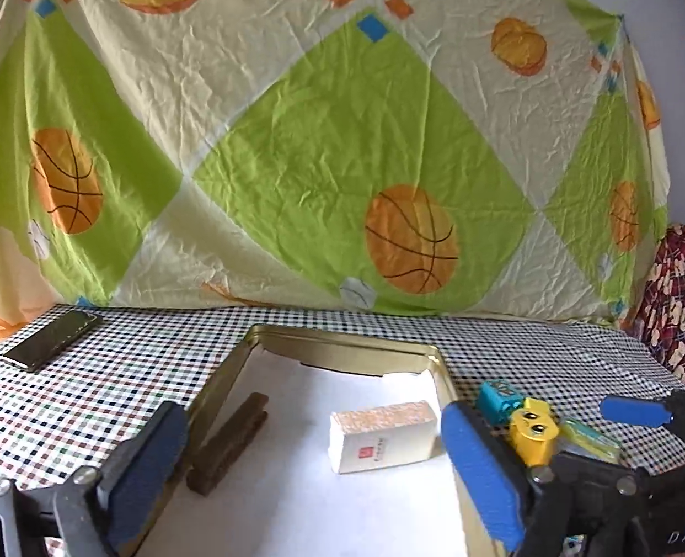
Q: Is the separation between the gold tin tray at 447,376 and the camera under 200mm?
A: no
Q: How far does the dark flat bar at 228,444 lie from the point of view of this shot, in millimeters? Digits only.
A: 201
